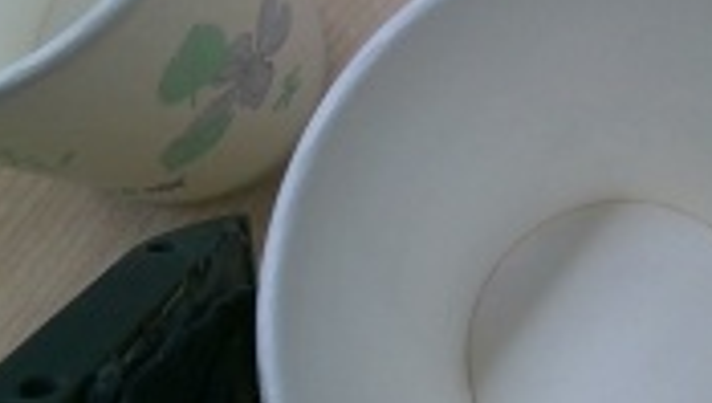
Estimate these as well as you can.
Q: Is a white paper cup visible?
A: yes
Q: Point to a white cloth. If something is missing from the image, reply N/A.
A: N/A
